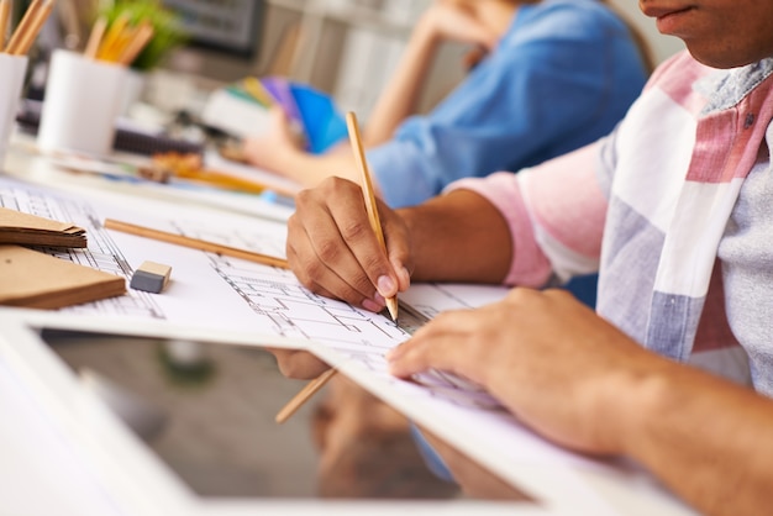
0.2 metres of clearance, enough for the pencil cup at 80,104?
yep
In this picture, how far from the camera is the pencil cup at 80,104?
1.42 metres
